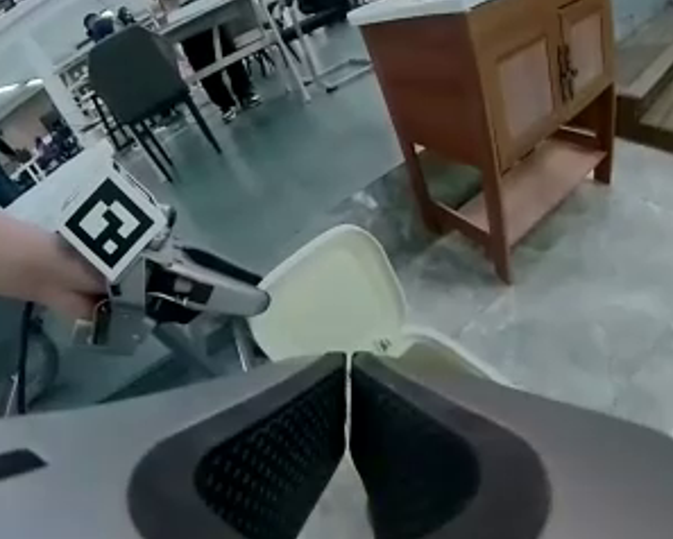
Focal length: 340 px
Looking through the camera, pixel [529, 137] is about 65 cm away.
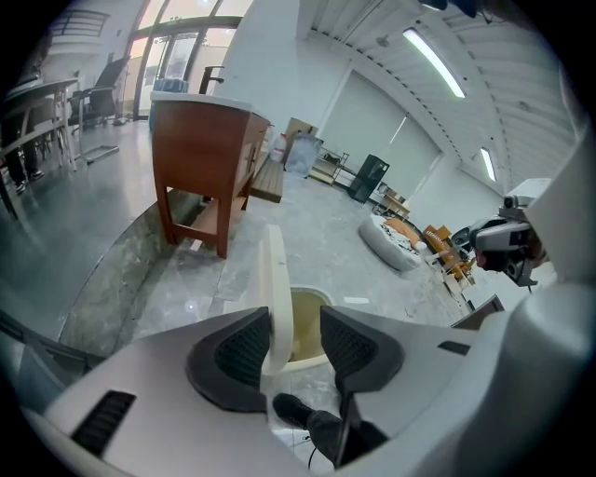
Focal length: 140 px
Looking through the camera, pixel [196, 284] is about 61 cm away.
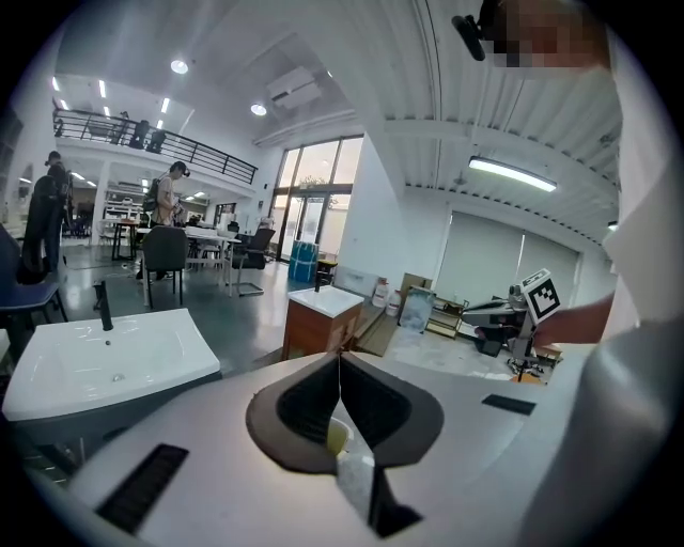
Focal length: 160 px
Looking through the camera, pixel [362, 230] is about 374 cm away.
